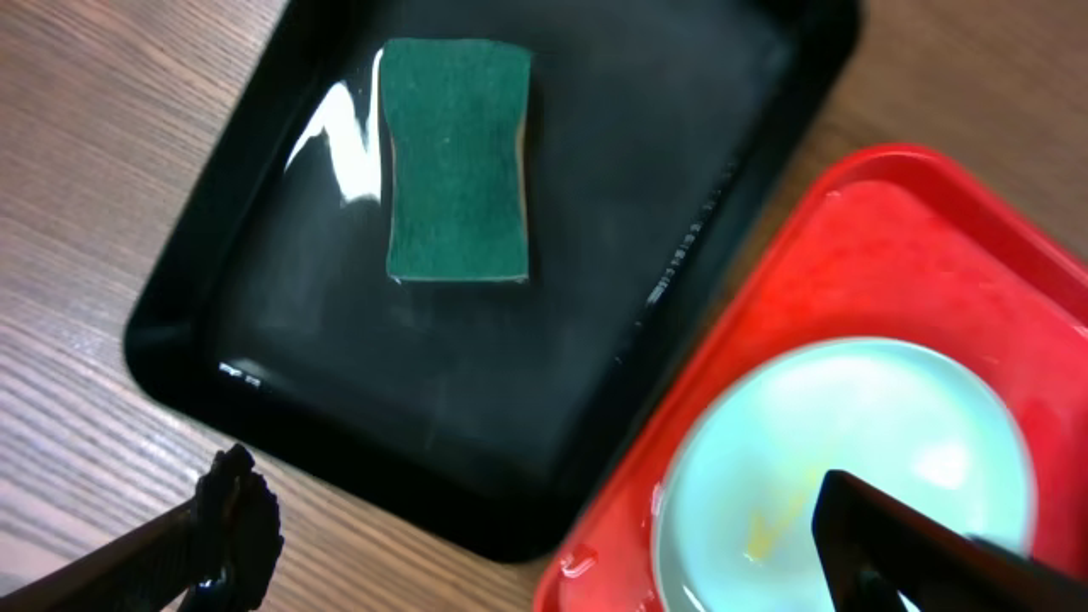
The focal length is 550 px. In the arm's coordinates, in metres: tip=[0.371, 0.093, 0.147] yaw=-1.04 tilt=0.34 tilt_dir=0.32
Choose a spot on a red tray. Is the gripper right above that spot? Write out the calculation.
Red tray: at (905, 260)
Going straight down, the gripper lands at: (518, 340)
Error right in the picture ≈ 0.184 m
Error up in the picture ≈ 0.037 m
Picture right, in the arm's axes = (cos(yaw), sin(yaw)) = (cos(-1.04), sin(-1.04)) = (0.506, -0.862)
Picture up, in the arm's axes = (-sin(yaw), cos(yaw)) = (0.862, 0.506)
Move = error right · picture right + error up · picture up = 0.184 · (0.506, -0.862) + 0.037 · (0.862, 0.506) = (0.125, -0.140) m
Target = tip + move = (0.371, 0.093) + (0.125, -0.140) = (0.496, -0.047) m
Length of the move = √(0.125² + (-0.140)²) = 0.188 m
Lined up (within 0.02 m)? 0.188 ≥ 0.02, so no
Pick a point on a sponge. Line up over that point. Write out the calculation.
Sponge: at (454, 82)
Going straight down, the gripper lands at: (518, 340)
Error right in the picture ≈ -0.024 m
Error up in the picture ≈ 0.103 m
Picture right, in the arm's axes = (cos(yaw), sin(yaw)) = (cos(-1.04), sin(-1.04)) = (0.506, -0.862)
Picture up, in the arm's axes = (-sin(yaw), cos(yaw)) = (0.862, 0.506)
Move = error right · picture right + error up · picture up = -0.024 · (0.506, -0.862) + 0.103 · (0.862, 0.506) = (0.077, 0.073) m
Target = tip + move = (0.371, 0.093) + (0.077, 0.073) = (0.448, 0.166) m
Length of the move = √(0.077² + 0.073²) = 0.106 m
Lined up before the move (within 0.02 m)? 0.106 ≥ 0.02, so no
